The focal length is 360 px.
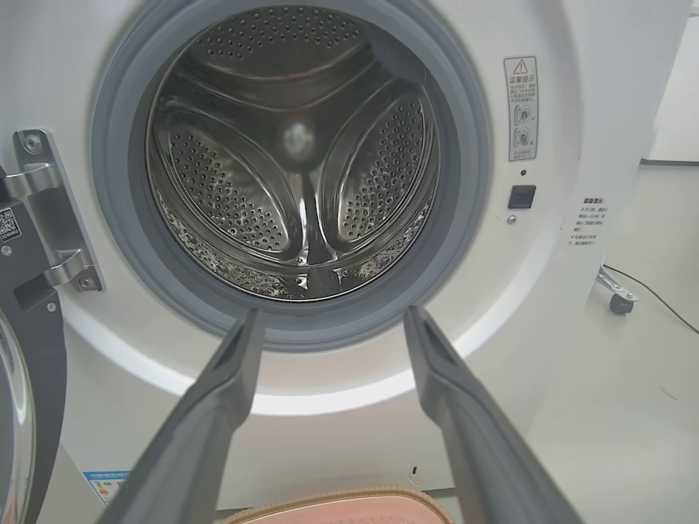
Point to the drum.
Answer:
(298, 168)

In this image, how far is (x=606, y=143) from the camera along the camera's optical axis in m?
0.29

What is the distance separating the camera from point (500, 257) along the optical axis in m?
0.34

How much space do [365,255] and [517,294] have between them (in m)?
0.15

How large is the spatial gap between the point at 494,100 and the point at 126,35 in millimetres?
267

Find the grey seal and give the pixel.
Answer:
(113, 183)

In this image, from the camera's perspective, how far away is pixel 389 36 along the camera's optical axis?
26.9cm

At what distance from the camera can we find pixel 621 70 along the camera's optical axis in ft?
0.87

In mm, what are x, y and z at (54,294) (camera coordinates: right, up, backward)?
(-234, -25, -267)

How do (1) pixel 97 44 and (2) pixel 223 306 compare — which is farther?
(2) pixel 223 306

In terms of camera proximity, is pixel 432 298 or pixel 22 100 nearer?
pixel 22 100

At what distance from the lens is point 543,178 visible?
0.31m

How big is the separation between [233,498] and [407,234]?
1.421 ft

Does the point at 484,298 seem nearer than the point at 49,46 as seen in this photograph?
No

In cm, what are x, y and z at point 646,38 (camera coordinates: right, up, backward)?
(20.8, 15.7, -25.7)

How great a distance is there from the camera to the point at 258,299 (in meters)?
0.37

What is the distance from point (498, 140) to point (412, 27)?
10.9 centimetres

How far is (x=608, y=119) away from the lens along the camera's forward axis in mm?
281

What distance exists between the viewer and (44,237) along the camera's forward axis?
281 millimetres
